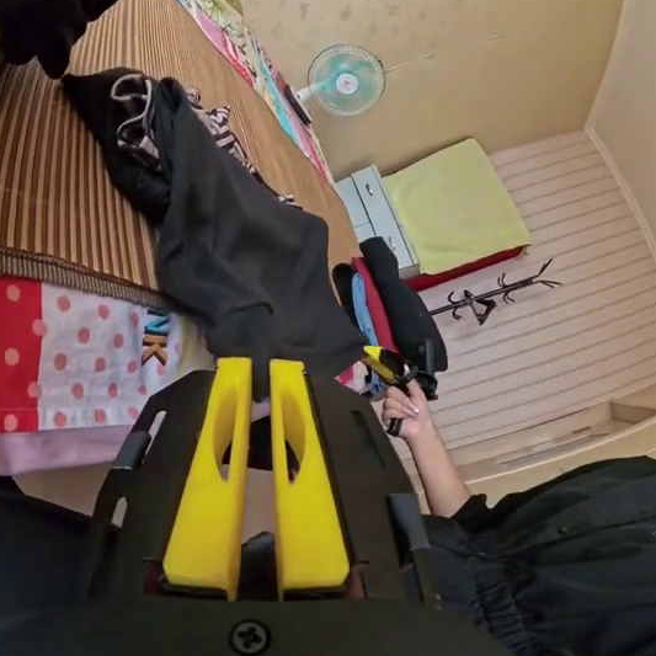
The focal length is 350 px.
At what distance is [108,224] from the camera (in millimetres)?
222

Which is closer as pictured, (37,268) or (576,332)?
(37,268)

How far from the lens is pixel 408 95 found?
7.068ft

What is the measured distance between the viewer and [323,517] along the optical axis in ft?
0.226

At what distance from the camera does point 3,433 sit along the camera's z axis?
0.126m

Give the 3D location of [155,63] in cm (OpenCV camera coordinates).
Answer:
(-23.5, -41.0, 39.9)

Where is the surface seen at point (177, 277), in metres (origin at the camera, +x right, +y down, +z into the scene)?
(-0.116, -0.042, 0.253)

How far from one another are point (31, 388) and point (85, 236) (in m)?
0.109

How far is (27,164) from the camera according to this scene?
158mm

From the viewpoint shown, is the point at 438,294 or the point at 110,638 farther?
the point at 438,294

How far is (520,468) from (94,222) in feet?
7.643

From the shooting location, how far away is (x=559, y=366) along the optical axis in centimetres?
266.1

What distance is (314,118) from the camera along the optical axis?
7.083ft

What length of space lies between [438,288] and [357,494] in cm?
307.9

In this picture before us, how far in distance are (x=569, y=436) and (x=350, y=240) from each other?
2550mm

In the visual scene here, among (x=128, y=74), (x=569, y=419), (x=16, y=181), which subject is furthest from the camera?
(x=569, y=419)

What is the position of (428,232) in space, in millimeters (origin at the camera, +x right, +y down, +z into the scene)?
(831, -783, 2769)

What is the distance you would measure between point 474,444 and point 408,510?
10.407 feet

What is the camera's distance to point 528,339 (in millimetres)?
2750

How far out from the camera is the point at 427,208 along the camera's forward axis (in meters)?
2.776

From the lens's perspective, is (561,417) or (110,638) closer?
(110,638)

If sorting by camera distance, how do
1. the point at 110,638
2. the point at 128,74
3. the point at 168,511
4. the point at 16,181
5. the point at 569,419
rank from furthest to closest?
1. the point at 569,419
2. the point at 128,74
3. the point at 16,181
4. the point at 168,511
5. the point at 110,638

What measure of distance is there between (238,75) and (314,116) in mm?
1430
